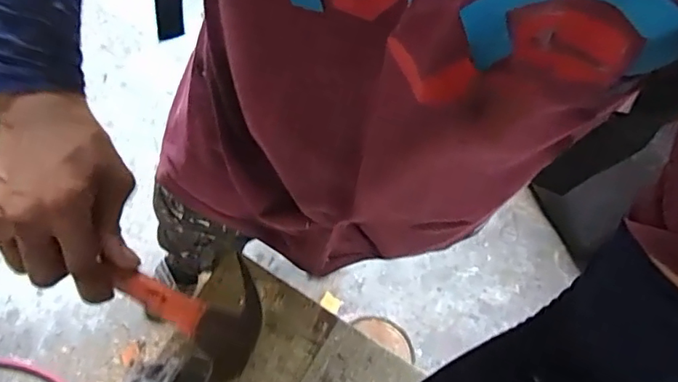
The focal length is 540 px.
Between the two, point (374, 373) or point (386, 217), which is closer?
point (386, 217)

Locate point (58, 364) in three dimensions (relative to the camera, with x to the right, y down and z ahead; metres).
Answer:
(-0.651, 0.402, 1.160)

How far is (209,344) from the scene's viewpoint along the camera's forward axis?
335mm

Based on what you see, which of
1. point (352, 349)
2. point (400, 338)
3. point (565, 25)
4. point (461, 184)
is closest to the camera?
point (565, 25)

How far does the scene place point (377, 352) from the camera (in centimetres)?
74.0

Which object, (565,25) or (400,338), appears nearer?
(565,25)

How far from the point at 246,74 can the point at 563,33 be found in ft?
0.63

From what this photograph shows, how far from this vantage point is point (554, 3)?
0.593 ft

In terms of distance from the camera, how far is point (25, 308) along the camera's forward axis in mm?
1183

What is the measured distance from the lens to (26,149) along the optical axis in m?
0.32

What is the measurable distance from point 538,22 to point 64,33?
0.954 ft

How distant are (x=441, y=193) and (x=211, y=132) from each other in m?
0.21

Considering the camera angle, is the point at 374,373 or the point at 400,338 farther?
the point at 400,338

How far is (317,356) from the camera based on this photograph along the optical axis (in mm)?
722

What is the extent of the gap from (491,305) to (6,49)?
116.7 cm

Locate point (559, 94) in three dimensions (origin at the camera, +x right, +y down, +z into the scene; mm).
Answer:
(81, -36, 218)

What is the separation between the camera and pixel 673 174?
0.20 m

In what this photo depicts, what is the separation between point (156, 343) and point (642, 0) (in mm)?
1258

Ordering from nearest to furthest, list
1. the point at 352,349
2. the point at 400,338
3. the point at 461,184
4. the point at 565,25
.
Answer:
the point at 565,25, the point at 461,184, the point at 352,349, the point at 400,338

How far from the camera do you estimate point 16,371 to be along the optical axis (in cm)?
114.1

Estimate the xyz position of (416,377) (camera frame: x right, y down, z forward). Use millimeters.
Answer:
(101, 256, 750)

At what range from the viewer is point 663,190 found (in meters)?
0.20

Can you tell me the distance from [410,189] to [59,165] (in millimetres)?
223
